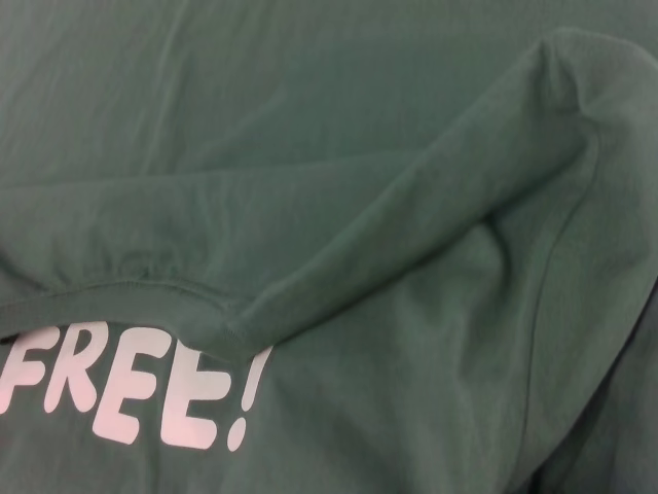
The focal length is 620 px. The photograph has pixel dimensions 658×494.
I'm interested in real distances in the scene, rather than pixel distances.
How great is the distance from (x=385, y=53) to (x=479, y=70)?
52mm

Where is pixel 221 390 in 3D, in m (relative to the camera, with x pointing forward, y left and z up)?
(0.272, 0.049, -0.062)

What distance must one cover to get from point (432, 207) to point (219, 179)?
0.403 feet

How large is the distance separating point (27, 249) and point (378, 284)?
0.753ft

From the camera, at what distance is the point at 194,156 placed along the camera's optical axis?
1.114 ft

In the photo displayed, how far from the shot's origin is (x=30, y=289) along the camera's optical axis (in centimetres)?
35.5

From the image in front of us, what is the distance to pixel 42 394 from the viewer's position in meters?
0.32

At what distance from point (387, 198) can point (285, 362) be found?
0.08 metres

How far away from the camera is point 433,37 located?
29.9cm

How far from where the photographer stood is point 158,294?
0.31 meters

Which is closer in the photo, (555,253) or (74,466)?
(555,253)

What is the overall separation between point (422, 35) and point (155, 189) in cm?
16.2

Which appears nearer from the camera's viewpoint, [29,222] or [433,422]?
[433,422]

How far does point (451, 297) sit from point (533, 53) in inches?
3.64

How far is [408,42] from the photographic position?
0.30 metres

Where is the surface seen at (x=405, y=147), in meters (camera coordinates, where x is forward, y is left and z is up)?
(0.280, -0.032, 0.045)

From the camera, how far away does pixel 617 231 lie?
22.3cm

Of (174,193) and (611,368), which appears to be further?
(174,193)

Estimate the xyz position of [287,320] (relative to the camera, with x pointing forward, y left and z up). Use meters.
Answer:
(0.270, 0.021, -0.031)

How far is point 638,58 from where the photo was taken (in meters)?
0.21

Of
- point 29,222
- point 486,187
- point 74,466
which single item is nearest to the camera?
point 486,187

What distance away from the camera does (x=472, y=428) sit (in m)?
0.22

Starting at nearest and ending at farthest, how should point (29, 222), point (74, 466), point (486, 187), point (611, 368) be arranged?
point (611, 368) → point (486, 187) → point (74, 466) → point (29, 222)
